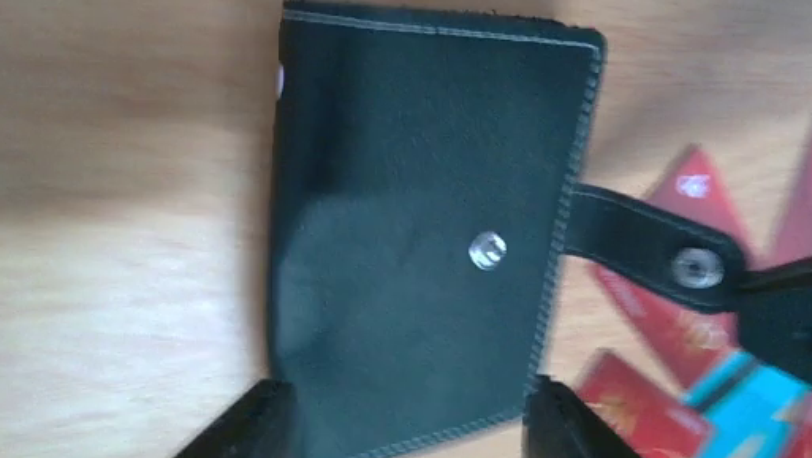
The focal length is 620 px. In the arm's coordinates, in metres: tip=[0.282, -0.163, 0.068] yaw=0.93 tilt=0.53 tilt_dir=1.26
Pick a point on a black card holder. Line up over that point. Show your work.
Black card holder: pixel (431, 129)
Going straight down, the gripper lands at: (315, 305)
Offset right in the picture ≈ 0.026 m
Offset up in the picture ≈ 0.036 m
Picture right, in the arm's axes = (cos(yaw), sin(yaw)) = (cos(0.93), sin(0.93)) = (0.598, 0.802)
Picture up, in the arm's axes = (-sin(yaw), cos(yaw)) = (-0.802, 0.598)
Move = offset right * picture right + offset up * picture up = 0.026 * (0.598, 0.802) + 0.036 * (-0.802, 0.598) = (-0.013, 0.042) m
Target = tip + move = (0.282, -0.163) + (-0.013, 0.042) = (0.269, -0.121) m
Length of the move = sqrt((-0.013)^2 + 0.042^2) = 0.044 m
Lined up before moving (within 0.02 m)? 0.044 >= 0.02, so no
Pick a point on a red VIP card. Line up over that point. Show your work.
Red VIP card: pixel (687, 341)
Going straight down, the gripper lands at: (315, 305)
Offset right in the picture ≈ 0.142 m
Offset up in the picture ≈ -0.054 m
Picture right, in the arm's axes = (cos(yaw), sin(yaw)) = (cos(0.93), sin(0.93)) = (0.598, 0.802)
Picture up, in the arm's axes = (-sin(yaw), cos(yaw)) = (-0.802, 0.598)
Move = offset right * picture right + offset up * picture up = 0.142 * (0.598, 0.802) + (-0.054) * (-0.802, 0.598) = (0.128, 0.082) m
Target = tip + move = (0.282, -0.163) + (0.128, 0.082) = (0.410, -0.081) m
Length of the move = sqrt(0.128^2 + 0.082^2) = 0.152 m
Lined up before moving (within 0.02 m)? 0.152 >= 0.02, so no
